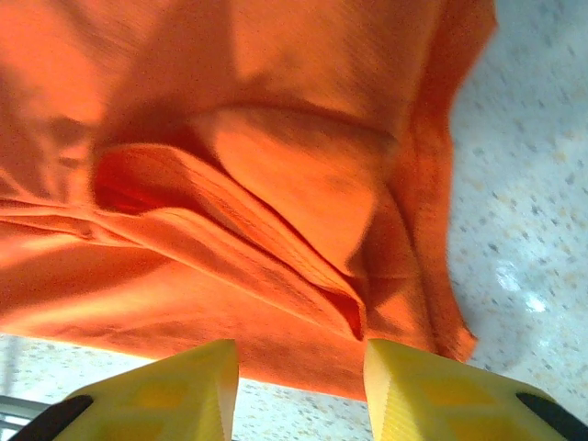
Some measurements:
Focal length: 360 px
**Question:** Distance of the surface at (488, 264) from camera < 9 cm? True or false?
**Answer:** false

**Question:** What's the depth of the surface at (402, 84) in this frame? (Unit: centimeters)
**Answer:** 11.2 cm

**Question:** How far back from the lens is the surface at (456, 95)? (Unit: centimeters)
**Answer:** 14.4 cm

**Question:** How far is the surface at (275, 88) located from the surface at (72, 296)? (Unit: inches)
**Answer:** 7.9 in

